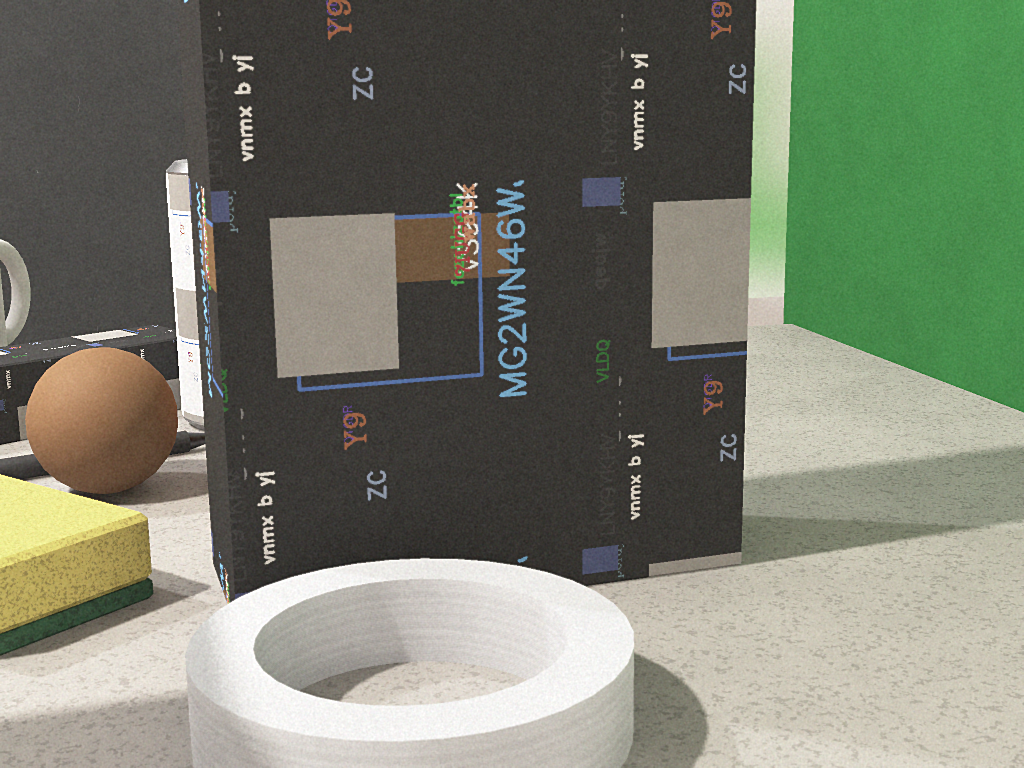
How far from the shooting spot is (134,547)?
1.332 ft

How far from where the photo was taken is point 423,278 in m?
0.382

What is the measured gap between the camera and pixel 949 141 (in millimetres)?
679

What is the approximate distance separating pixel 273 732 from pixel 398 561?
100mm

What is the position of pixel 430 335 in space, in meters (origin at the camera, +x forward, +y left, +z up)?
(0.386, 0.024, 0.014)

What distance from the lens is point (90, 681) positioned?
1.170ft

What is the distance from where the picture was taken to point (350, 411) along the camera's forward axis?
38.3cm

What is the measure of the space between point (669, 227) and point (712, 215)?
0.015m

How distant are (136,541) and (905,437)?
1.125 feet

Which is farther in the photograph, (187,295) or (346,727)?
(187,295)

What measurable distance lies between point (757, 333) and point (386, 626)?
521 mm

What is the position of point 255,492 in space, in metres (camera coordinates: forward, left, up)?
(0.379, 0.073, -0.031)

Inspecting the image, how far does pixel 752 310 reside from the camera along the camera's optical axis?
528.3cm

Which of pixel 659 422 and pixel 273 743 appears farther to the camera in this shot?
pixel 659 422

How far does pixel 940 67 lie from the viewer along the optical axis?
683 mm

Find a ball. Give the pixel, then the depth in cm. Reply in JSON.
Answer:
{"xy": [101, 420], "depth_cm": 49.3}

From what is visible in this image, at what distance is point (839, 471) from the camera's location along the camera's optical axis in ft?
1.773
